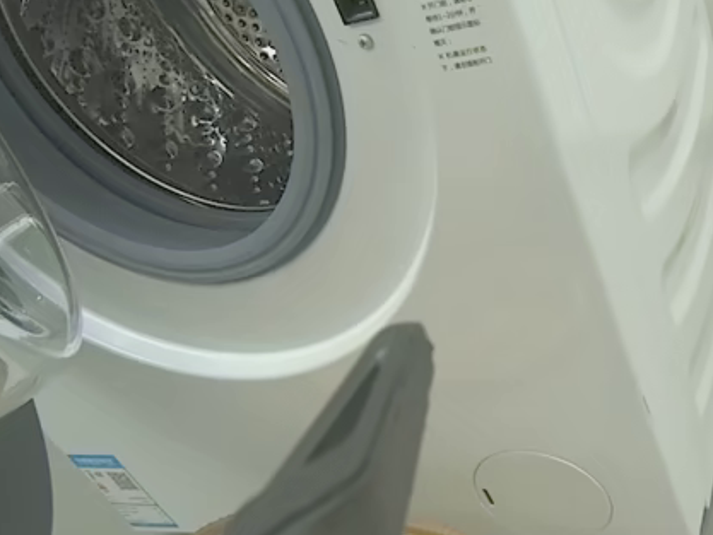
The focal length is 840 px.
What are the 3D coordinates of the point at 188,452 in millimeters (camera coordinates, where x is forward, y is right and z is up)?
(800, -136, -157)

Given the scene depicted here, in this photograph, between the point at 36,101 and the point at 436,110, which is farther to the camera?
the point at 36,101

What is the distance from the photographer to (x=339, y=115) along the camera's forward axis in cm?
52.4

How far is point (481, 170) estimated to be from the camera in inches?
18.71

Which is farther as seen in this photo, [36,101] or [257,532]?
[36,101]

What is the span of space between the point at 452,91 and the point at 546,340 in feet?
0.578

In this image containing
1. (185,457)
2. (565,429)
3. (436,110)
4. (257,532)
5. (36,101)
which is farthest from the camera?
(185,457)

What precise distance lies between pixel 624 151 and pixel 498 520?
32.1 cm

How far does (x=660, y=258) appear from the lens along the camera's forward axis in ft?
1.839

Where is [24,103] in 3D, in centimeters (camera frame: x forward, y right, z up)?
(68.5, -22.8, 11.8)

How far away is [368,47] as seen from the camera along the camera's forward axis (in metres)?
0.482

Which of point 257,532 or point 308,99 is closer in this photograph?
point 257,532

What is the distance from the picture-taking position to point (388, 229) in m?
0.561

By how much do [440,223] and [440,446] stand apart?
20.8 centimetres

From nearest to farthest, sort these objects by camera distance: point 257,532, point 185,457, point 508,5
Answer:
point 257,532 < point 508,5 < point 185,457

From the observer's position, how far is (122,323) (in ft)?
2.460

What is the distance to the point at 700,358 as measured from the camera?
63.1cm

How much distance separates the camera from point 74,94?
69.9cm

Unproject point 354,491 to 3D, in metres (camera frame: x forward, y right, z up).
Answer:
(0.089, 0.000, -0.022)

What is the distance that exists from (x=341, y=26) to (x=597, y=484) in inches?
14.15

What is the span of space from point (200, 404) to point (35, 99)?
260mm

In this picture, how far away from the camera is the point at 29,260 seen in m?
0.523

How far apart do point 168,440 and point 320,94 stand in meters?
0.402
